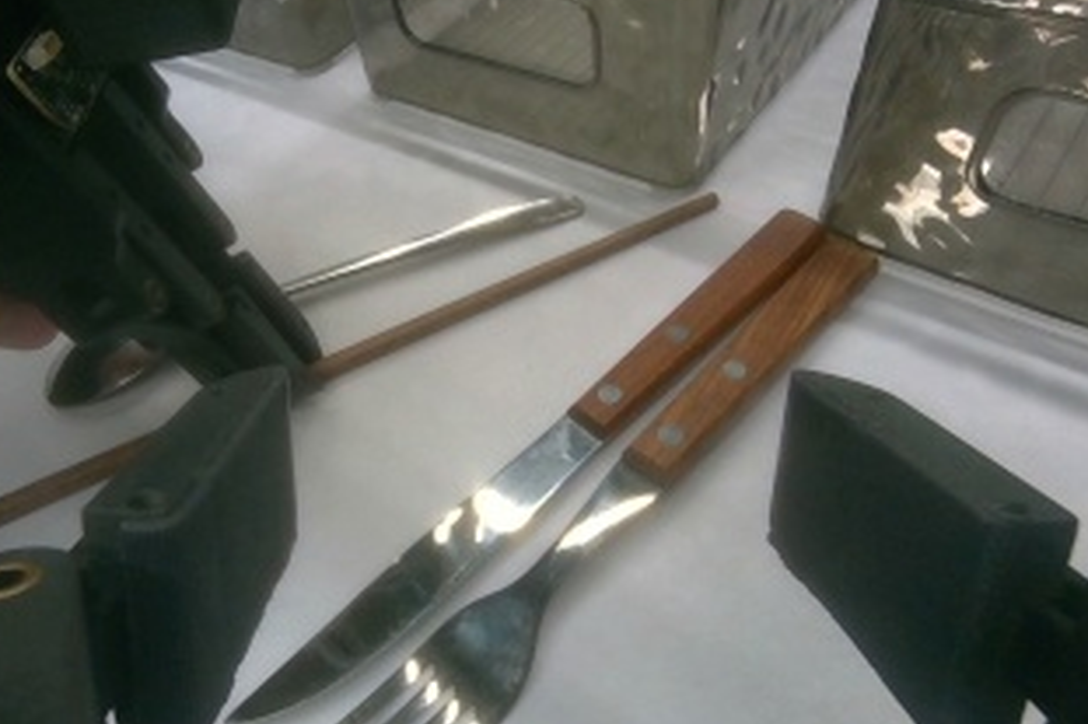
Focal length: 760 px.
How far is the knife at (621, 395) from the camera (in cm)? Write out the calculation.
Physical size ≈ 19.3 cm
Endpoints: (275, 711), (814, 221)
Apparent size = √((814 − 275)² + (711 − 221)²) = 728 px
Depth = focal length × physical size ÷ apparent size = 760 × 19.3 ÷ 728 = 20.1 cm
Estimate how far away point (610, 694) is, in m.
0.161
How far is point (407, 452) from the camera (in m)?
0.207
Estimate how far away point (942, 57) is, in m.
0.171
